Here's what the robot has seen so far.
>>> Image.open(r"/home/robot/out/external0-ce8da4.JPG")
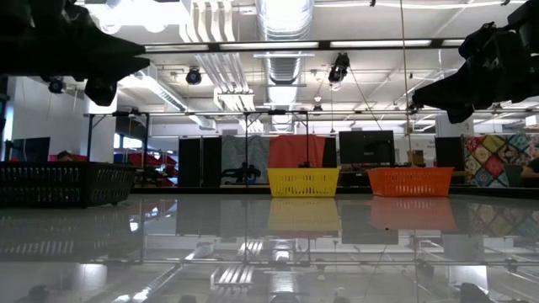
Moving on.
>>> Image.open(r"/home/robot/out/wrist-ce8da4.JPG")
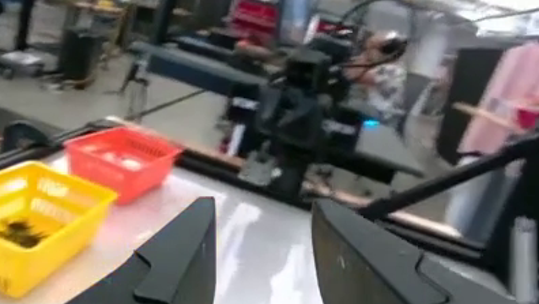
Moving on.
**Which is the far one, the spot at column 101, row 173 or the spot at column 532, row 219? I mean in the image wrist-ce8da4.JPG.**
The spot at column 532, row 219 is deeper.

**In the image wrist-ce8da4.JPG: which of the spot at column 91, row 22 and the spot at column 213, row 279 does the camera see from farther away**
It would be the spot at column 91, row 22.

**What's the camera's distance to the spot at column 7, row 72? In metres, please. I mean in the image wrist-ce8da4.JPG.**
The spot at column 7, row 72 sits about 4.08 meters away.

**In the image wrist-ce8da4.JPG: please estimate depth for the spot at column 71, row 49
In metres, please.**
I'd estimate 4.19 meters.

